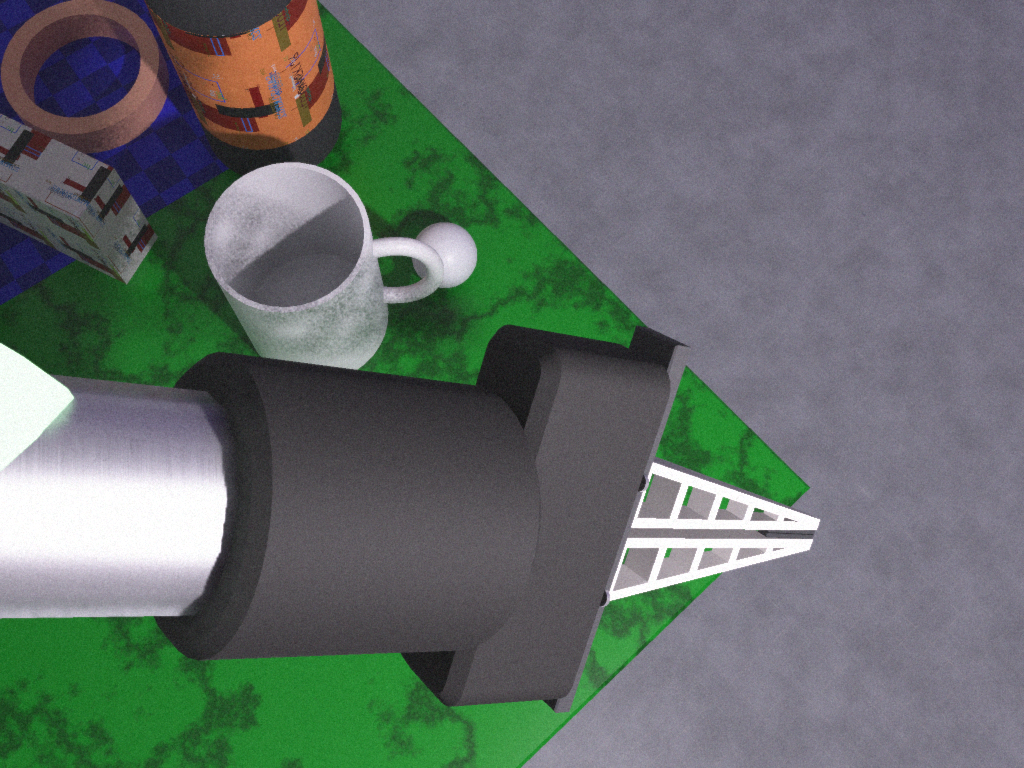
the ball at (451, 252) observed depth ... 26.9 in
pixel (21, 545) observed depth ... 8.1 in
the mug at (302, 259) observed depth ... 28.2 in
pixel (41, 99) observed depth ... 29.6 in
pixel (314, 95) observed depth ... 26.8 in
pixel (383, 268) observed depth ... 28.4 in
